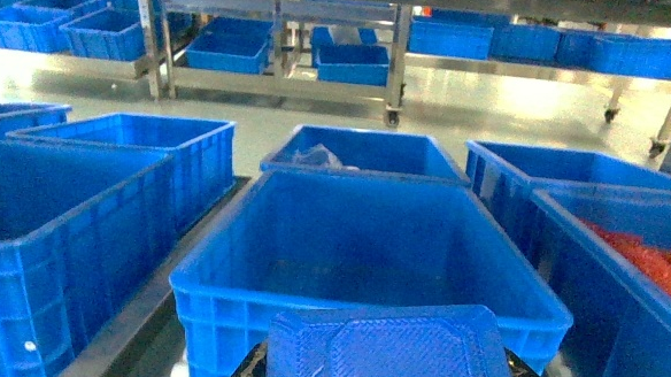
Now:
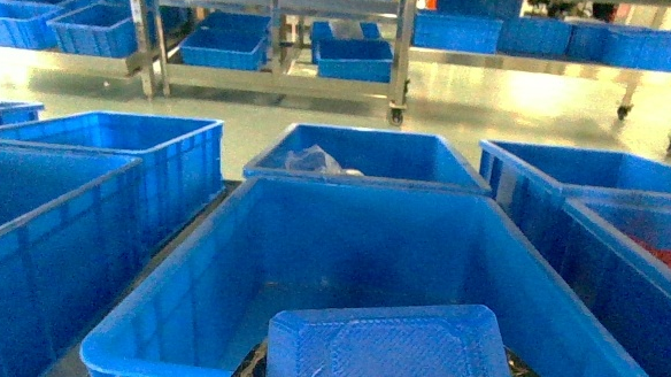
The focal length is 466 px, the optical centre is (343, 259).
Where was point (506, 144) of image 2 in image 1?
[492, 144]
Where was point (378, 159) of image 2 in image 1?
[375, 157]
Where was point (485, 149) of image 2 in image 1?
[471, 149]
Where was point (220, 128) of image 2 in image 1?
[232, 128]
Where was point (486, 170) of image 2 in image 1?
[472, 167]
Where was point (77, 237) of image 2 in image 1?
[128, 217]
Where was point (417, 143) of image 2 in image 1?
[410, 143]
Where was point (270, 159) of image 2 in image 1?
[281, 155]
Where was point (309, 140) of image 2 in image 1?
[314, 140]
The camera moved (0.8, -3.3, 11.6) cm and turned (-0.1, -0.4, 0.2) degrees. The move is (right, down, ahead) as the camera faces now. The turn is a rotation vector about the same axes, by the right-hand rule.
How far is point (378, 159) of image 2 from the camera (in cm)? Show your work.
Same point in image 1: (375, 157)
Lens distortion: small
With the camera's turn undone = (375, 157) rotated by (0.1, 0.4, -0.2) degrees = (378, 156)
Disparity in y = 156 - 159 = -3 px, too small to triangulate
Estimated depth: about 104.0 cm
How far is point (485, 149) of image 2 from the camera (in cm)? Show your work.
Same point in image 1: (471, 149)
Lens distortion: small
With the camera's turn undone = (471, 149) rotated by (0.1, 0.4, -0.2) degrees = (474, 147)
Disparity in x = 474 - 485 = -11 px
Pixels from centre = 474 - 343 = 131 px
Depth = (focal length * move right - pixels from centre * move ahead) / disparity = (466 * 0.8 - 131 * 11.6) / (-11) = (372.8 - 1519.6) / (-11) = -1146.8 / (-11) = 104.3 cm
